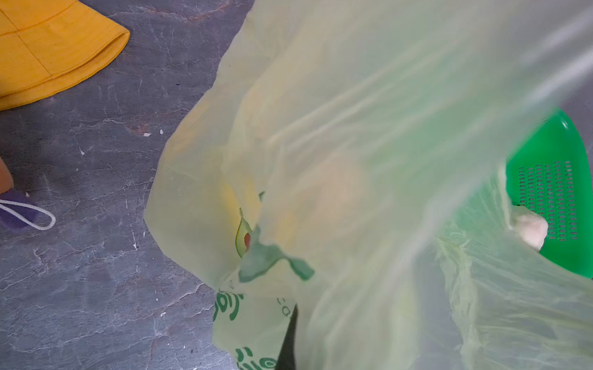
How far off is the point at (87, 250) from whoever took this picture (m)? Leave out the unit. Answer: 0.233
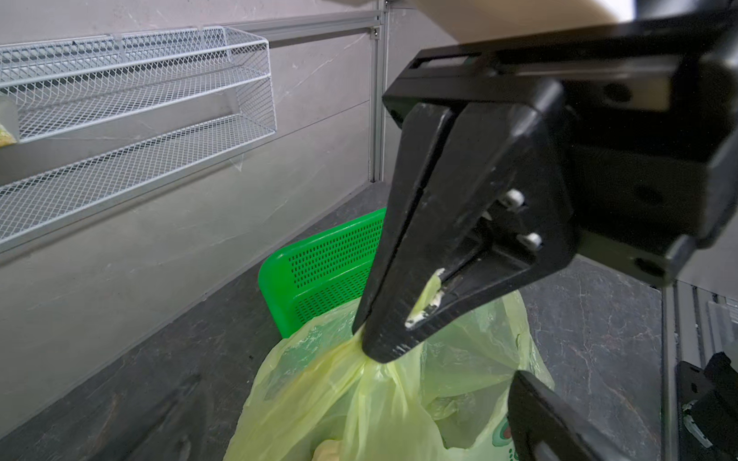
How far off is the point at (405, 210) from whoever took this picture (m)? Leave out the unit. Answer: 0.096
